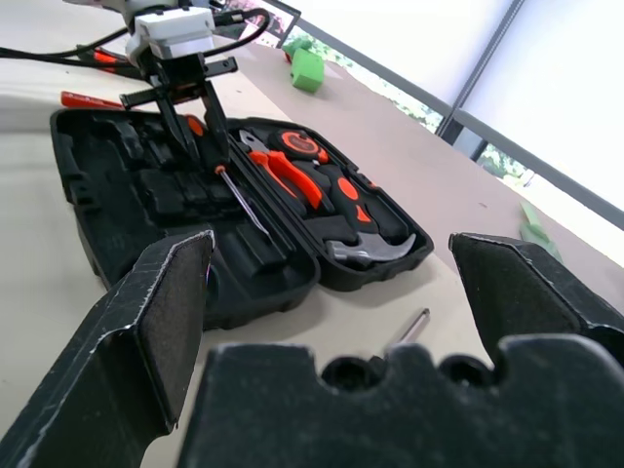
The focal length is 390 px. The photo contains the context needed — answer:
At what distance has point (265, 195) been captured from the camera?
330mm

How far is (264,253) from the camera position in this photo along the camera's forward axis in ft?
0.95

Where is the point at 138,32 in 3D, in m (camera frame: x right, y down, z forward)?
(-0.129, -0.155, 0.292)

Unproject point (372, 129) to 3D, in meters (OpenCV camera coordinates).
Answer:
(0.130, -0.202, 0.741)

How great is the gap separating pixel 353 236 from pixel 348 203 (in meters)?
0.05

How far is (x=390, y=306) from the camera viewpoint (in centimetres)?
32.0

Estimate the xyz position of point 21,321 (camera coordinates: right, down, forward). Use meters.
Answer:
(-0.153, 0.047, 0.203)

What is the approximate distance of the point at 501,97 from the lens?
0.82m

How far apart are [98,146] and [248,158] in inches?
5.13

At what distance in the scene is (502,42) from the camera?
0.82 meters

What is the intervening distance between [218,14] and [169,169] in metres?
0.13

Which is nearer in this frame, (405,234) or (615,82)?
(405,234)

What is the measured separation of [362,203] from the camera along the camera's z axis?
39.3cm

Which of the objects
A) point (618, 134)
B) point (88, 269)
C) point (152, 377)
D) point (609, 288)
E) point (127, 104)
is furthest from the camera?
point (618, 134)

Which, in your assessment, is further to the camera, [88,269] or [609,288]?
[609,288]

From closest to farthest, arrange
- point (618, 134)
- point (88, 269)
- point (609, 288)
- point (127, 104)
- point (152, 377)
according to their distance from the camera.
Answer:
point (152, 377) < point (88, 269) < point (127, 104) < point (609, 288) < point (618, 134)

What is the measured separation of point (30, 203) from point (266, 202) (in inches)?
6.73

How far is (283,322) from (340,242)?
0.10m

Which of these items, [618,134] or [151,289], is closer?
[151,289]

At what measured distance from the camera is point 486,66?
838mm

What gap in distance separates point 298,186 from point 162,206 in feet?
0.46

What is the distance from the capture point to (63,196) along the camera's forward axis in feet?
0.94

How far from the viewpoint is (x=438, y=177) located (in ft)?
2.13
